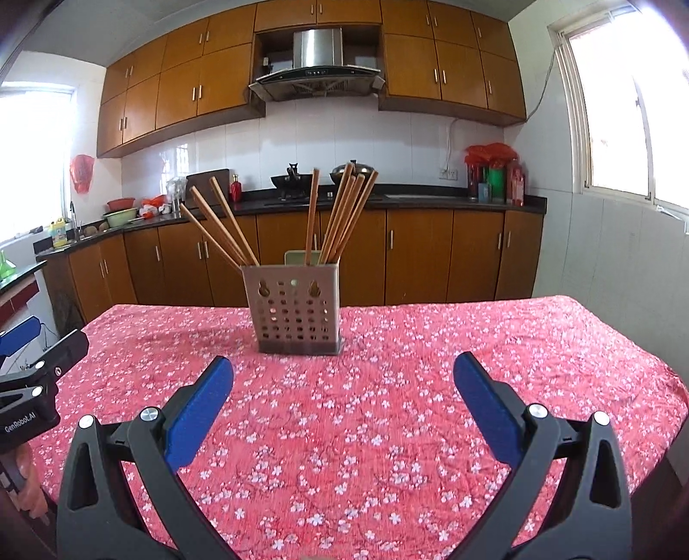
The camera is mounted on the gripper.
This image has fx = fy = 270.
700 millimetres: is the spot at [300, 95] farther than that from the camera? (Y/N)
Y

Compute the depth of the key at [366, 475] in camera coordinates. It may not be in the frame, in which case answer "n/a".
n/a

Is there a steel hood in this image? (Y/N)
Y

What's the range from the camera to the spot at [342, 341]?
426 millimetres

